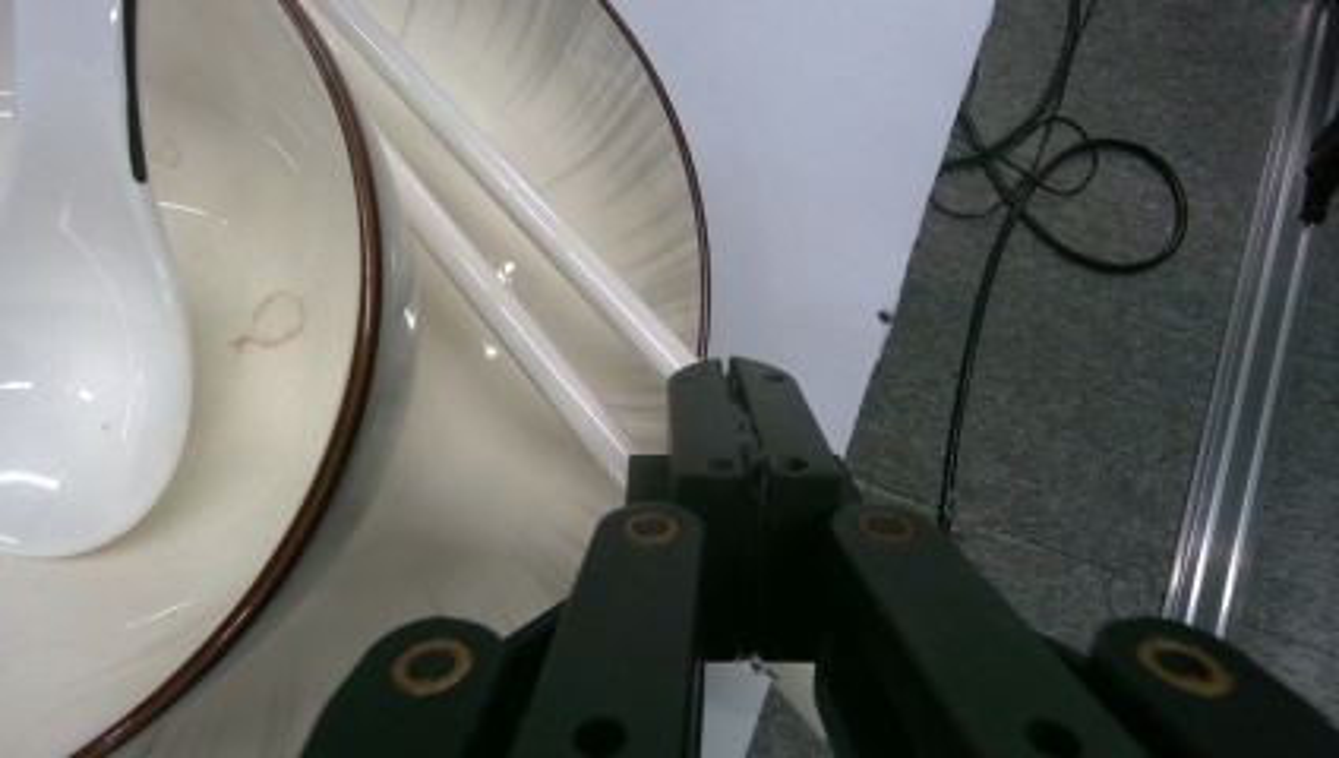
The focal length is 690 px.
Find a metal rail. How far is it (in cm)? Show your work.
Position in the image: (1264, 317)
Edges: (1232, 308), (1294, 322)
Apparent size = √((1294 - 1232)² + (322 - 308)²) = 64 px
Real size ≈ 9.0 cm
Depth = focal length × real size / apparent size = 690 × 9.0 / 64 = 97.0 cm
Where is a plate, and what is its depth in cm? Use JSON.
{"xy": [475, 522], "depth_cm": 13.2}
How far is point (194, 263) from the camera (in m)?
0.127
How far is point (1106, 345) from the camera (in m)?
0.908
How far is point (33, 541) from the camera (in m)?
0.112
